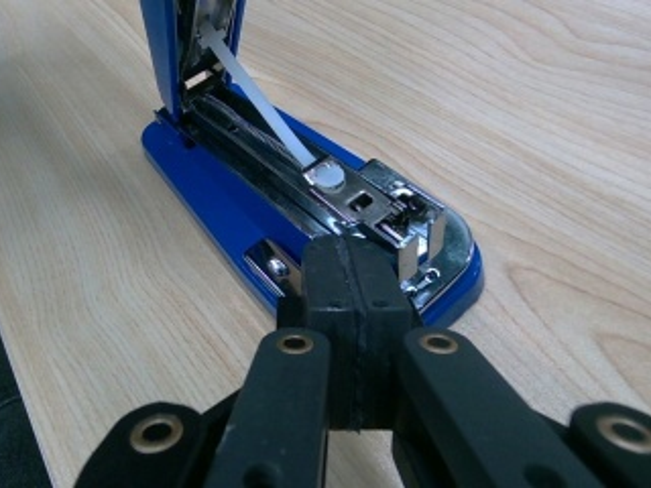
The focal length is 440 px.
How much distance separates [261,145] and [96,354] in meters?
0.080

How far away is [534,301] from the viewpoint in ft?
0.415

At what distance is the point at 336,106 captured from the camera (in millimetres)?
185

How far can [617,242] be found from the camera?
135 millimetres

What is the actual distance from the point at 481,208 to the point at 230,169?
8.2cm

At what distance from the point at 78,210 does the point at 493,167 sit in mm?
155

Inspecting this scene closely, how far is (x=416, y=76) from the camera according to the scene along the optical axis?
0.192m

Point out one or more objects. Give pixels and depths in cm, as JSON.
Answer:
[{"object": "chrome staple channel", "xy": [298, 171], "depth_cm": 12.1}]

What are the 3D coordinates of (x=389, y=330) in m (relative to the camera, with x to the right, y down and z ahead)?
(0.009, 0.012, 0.063)

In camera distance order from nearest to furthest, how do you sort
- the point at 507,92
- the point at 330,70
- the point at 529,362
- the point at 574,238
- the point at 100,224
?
the point at 529,362 < the point at 574,238 < the point at 100,224 < the point at 507,92 < the point at 330,70

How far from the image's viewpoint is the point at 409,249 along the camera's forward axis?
0.350ft

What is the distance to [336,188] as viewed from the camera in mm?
113

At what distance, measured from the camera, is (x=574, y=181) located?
15.0 centimetres

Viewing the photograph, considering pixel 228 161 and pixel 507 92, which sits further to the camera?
pixel 507 92

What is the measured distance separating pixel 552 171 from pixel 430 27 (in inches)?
4.04

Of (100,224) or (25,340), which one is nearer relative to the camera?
(25,340)

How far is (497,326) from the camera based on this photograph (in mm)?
123

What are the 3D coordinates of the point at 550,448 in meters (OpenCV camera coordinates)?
(0.021, 0.020, 0.043)
